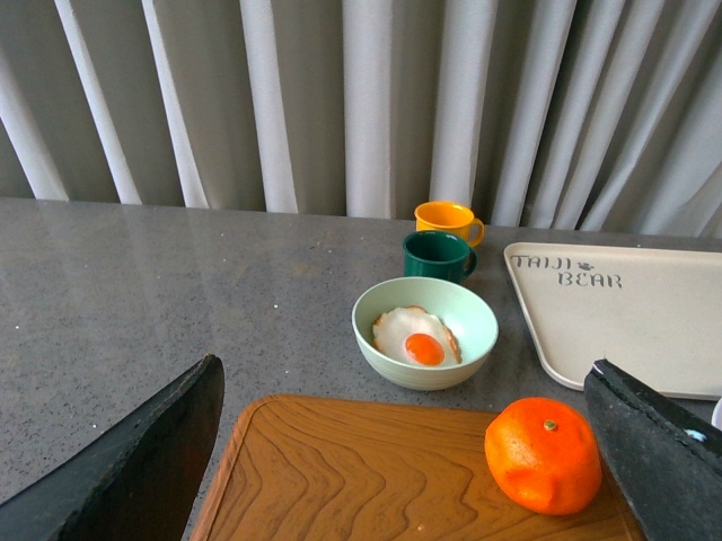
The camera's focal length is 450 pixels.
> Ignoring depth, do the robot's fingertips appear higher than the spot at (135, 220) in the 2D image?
no
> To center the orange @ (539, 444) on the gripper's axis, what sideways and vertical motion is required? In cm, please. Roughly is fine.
right by 10 and down by 16
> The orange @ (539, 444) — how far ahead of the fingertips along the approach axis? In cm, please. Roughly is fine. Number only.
11
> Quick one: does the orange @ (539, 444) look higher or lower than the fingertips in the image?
lower
